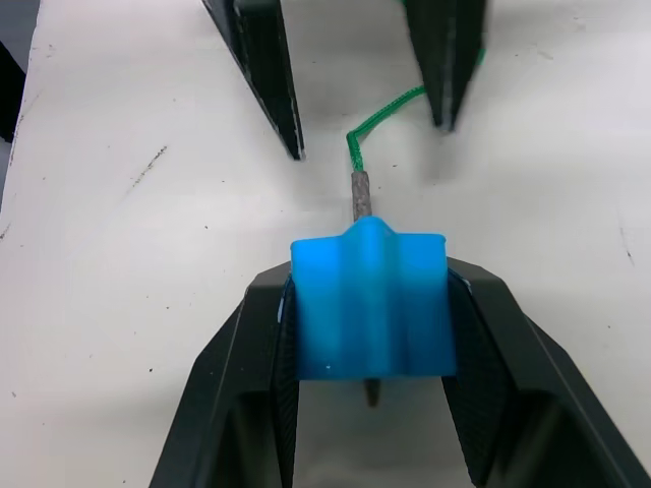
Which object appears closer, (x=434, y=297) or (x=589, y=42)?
(x=434, y=297)

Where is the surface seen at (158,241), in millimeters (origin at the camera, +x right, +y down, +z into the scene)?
(-46, 0, 110)

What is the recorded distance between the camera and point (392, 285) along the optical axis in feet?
0.250

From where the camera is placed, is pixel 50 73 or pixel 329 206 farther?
pixel 50 73

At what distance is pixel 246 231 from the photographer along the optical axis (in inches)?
4.33

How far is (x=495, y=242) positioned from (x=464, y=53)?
48 millimetres

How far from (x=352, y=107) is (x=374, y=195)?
31mm

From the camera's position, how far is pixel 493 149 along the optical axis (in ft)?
0.378

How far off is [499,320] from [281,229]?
0.204 feet

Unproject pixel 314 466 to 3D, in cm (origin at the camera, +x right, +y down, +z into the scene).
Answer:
(-0.2, 4.7, 8.3)

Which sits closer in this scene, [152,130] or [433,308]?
[433,308]

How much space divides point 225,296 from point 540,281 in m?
0.081

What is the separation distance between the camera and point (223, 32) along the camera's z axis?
8.1cm

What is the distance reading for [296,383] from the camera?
0.077 metres

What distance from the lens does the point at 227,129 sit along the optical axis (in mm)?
123

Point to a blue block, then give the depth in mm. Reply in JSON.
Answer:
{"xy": [372, 304], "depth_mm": 73}

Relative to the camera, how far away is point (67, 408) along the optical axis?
95 mm

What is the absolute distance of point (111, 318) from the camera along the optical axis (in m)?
0.103
